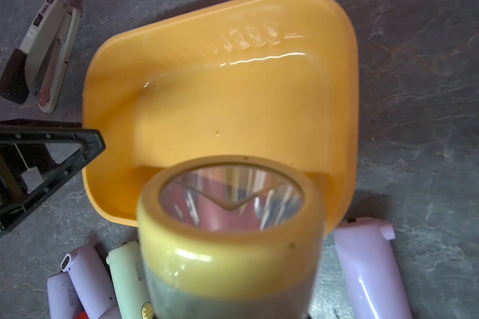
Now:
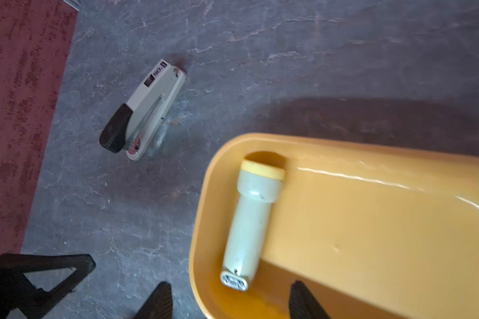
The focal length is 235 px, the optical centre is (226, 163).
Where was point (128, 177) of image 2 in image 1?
hidden
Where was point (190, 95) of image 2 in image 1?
[87, 31]
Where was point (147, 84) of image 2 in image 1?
[36, 23]
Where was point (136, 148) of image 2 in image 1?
[47, 99]
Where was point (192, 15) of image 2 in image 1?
out of view
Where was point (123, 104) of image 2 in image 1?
[15, 50]
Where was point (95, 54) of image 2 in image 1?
out of view
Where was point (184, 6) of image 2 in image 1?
out of view
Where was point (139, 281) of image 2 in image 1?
[73, 225]
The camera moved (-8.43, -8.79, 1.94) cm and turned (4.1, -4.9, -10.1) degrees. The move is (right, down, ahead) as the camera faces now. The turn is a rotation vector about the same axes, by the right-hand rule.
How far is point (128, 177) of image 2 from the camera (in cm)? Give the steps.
Match in image 1: hidden, so can't triangulate
Depth ≈ 38.3 cm
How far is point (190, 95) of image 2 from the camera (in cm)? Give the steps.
Match in image 1: (87, 31)
Lens distortion: small, but non-square pixels can throw off triangulation
Depth ≈ 34.3 cm
